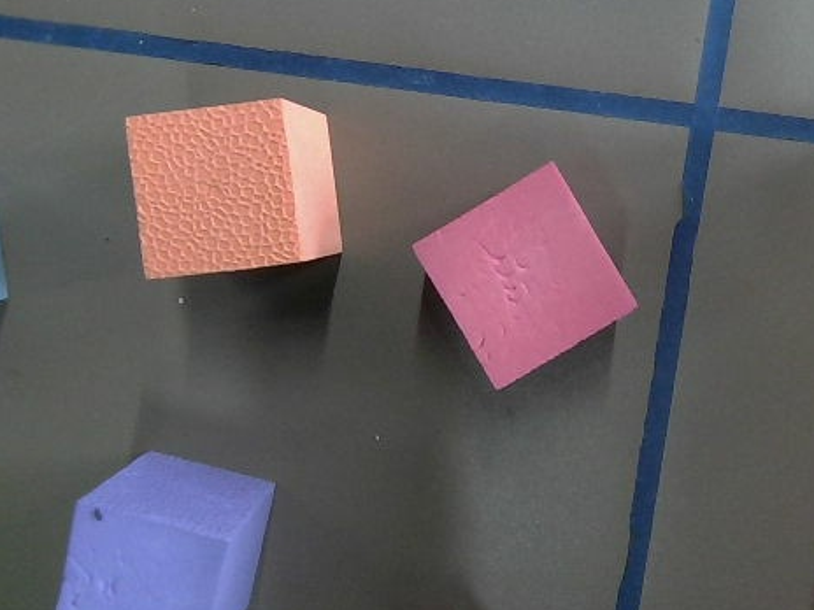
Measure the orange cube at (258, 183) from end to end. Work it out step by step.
True span ~ 7.8 cm
Opposite edges: (135, 199), (331, 175)
Span in the image = sqrt((331 - 135)**2 + (199 - 175)**2) = 197 px
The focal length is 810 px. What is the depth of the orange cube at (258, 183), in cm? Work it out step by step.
Depth = focal length * true span / span in the image = 810 * 7.8 / 197 = 32.1 cm
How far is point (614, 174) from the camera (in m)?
0.34
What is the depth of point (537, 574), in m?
0.36
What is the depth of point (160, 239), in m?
0.30
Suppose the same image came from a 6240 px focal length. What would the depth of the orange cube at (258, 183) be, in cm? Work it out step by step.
Depth = focal length * true span / span in the image = 6240 * 7.8 / 197 = 247.1 cm
